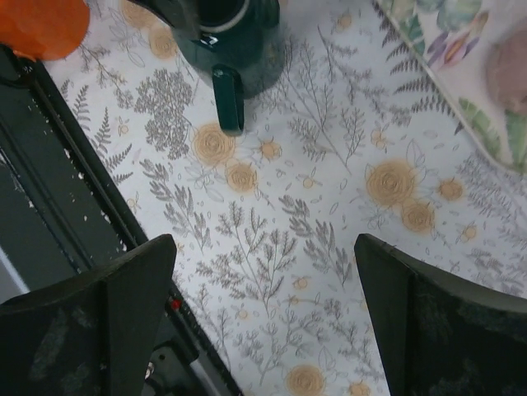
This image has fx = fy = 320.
Prompt: If the dark green mug seen at (236, 55) and the orange mug seen at (41, 29) were swept rightward together in the camera's view, which of the orange mug seen at (41, 29) or the dark green mug seen at (236, 55) would be at the back, liable to be bumped from behind?
Response: The orange mug.

Prompt: Which way should the orange mug seen at (41, 29) be pushed to move it toward the nearest side edge of the photo, left or right?
Response: Left.

Prompt: If the leaf-print tray seen at (453, 36) is the target, which direction of camera turn would worsen the aim, right or left?
Response: Left.

Prompt: If the leaf-print tray seen at (453, 36) were slid straight up to the top edge of the photo, would it still be in the left half?
Response: No.

